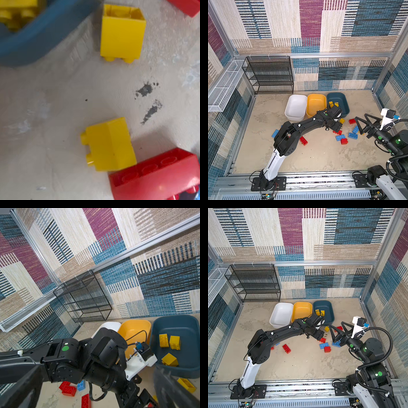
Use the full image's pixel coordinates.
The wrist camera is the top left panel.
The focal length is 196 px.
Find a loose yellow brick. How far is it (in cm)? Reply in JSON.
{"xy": [123, 33], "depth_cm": 14.3}
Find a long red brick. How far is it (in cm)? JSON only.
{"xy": [152, 182], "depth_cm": 13.4}
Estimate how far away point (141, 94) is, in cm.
16.8
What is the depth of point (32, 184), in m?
0.153
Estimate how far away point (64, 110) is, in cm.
16.0
